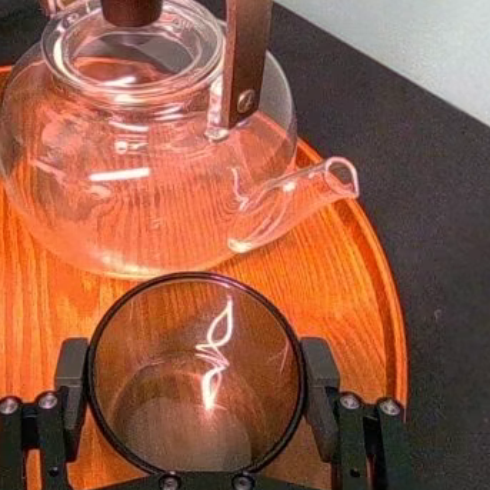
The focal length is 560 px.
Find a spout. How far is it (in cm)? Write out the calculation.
Pixel: (296, 195)
Edges: (277, 179), (299, 221)
Apparent size = √((299 − 277)² + (221 − 179)²) = 47 px
True size ≈ 1.8 cm
Distance = focal length × true size ÷ apparent size = 560 × 1.8 ÷ 47 = 21.4 cm
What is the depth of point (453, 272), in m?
0.271
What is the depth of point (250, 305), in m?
0.187
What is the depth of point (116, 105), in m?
0.220
